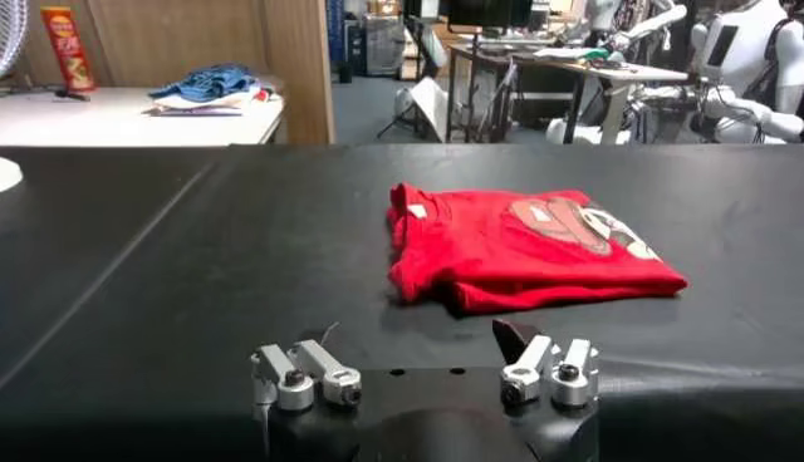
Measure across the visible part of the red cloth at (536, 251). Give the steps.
Real size ≈ 26.6 cm
Edge pixels: (393, 246), (656, 256)
Size in pixels = √((656 - 393)² + (256 - 246)²) = 263 px
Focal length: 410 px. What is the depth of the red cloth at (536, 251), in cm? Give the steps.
Depth = focal length × real size / size in pixels = 410 × 26.6 / 263 = 41.5 cm
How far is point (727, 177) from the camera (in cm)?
66.9
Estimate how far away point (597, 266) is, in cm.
39.3
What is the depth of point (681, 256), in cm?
45.6
